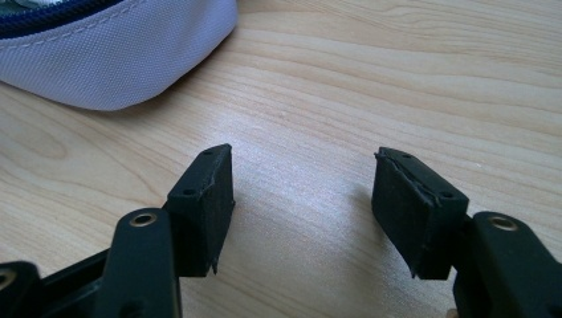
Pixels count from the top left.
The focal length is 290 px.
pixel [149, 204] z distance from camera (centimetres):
10.8
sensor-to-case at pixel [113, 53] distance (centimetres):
10.0
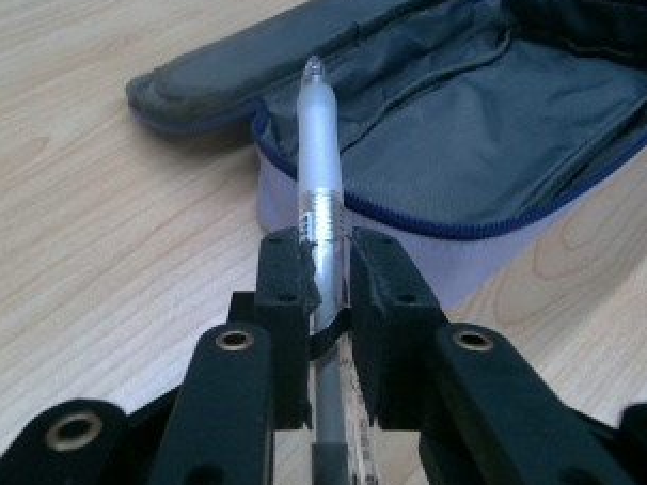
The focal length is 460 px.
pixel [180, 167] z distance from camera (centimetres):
22.1
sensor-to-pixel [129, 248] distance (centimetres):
18.9
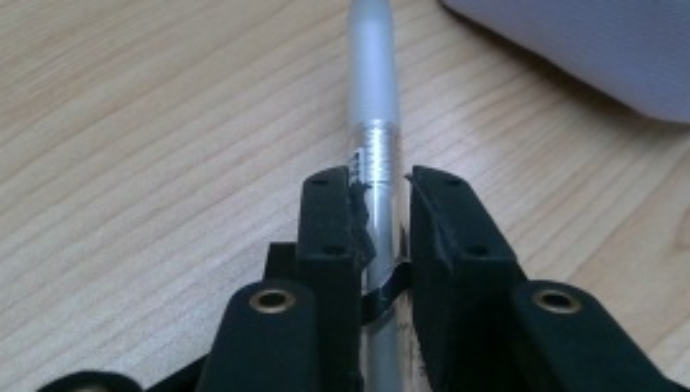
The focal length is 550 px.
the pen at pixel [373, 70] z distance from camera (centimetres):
11.8
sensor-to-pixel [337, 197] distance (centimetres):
9.2
